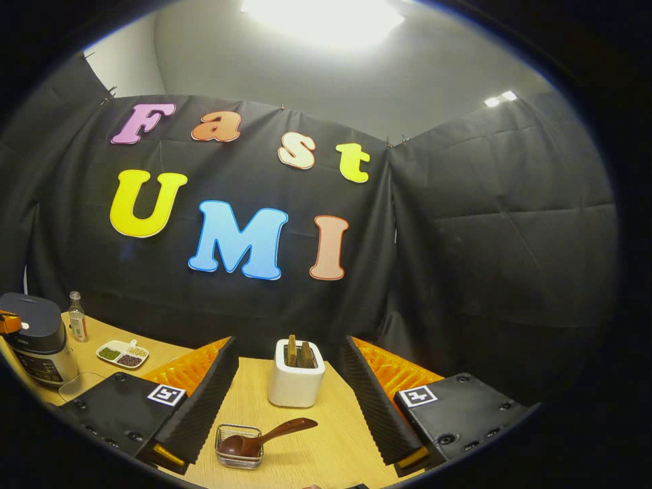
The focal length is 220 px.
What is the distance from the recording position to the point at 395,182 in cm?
114.6

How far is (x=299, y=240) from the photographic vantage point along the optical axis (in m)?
0.903

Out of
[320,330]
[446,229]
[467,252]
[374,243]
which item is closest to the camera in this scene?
[467,252]

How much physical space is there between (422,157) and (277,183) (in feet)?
2.522

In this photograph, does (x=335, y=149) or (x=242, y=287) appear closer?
(x=242, y=287)

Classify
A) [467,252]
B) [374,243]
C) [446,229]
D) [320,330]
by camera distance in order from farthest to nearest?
[374,243] → [320,330] → [446,229] → [467,252]

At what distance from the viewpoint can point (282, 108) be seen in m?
0.980

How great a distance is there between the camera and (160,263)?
642mm

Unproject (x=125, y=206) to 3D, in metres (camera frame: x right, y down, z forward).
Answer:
(-0.793, -0.186, 0.577)

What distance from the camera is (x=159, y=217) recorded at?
0.652m

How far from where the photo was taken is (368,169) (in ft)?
3.789

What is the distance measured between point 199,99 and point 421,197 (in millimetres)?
1317

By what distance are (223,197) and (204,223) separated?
14.4 cm

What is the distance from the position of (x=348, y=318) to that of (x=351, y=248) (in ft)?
1.197

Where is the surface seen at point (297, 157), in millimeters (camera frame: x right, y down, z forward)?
(-124, -476, 969)

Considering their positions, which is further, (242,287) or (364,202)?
(364,202)

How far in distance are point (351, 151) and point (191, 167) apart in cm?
84.5

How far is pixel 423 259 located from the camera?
0.875 meters

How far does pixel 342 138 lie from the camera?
3.698 feet

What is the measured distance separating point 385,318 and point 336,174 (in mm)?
821

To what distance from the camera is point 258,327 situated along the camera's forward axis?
0.783 m

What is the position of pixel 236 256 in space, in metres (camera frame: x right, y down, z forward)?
(-0.342, 0.052, 0.778)
